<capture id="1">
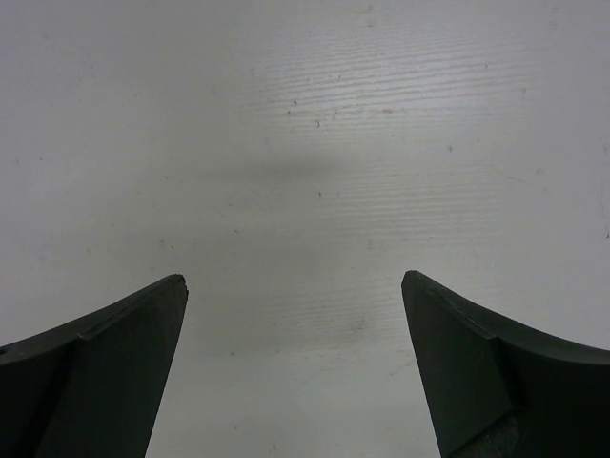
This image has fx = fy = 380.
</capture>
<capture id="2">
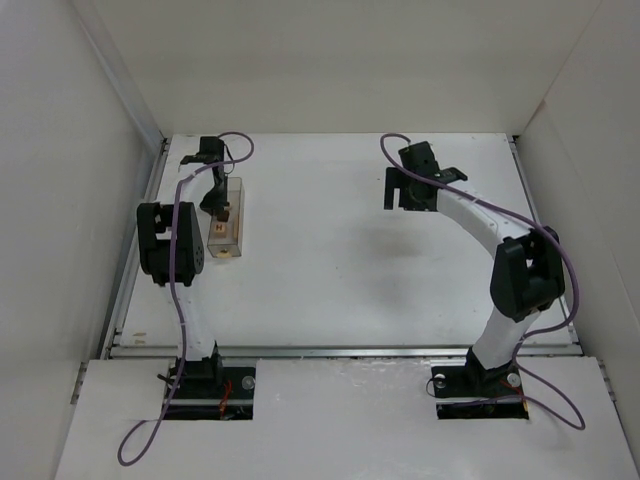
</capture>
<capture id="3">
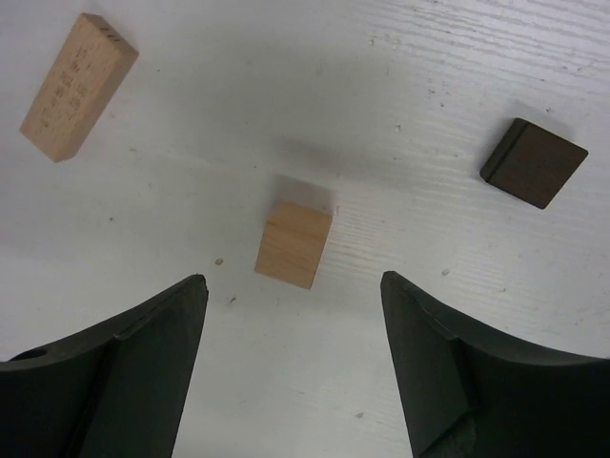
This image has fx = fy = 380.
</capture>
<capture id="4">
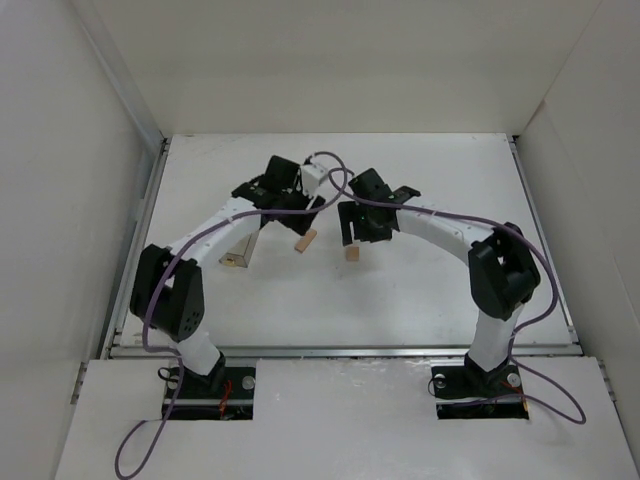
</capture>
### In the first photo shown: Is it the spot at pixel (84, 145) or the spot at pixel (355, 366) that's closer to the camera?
spot at pixel (84, 145)

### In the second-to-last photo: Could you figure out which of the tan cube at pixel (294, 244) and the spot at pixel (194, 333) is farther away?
tan cube at pixel (294, 244)

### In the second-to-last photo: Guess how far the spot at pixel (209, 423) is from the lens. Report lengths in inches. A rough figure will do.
11

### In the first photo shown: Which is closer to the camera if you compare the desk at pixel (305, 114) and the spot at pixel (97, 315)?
spot at pixel (97, 315)

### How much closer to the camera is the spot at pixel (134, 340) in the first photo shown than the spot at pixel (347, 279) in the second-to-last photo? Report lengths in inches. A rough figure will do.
4

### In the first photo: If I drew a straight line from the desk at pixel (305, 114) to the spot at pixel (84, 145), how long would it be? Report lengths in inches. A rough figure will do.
6

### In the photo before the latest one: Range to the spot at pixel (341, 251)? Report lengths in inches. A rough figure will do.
8

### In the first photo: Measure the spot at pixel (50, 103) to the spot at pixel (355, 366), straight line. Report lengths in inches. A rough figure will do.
10

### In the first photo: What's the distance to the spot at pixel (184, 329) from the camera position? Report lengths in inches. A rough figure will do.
10

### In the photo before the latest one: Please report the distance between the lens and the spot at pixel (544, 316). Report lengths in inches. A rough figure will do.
8

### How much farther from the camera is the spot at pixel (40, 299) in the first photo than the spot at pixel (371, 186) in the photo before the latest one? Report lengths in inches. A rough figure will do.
3

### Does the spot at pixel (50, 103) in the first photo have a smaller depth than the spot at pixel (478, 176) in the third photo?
nope

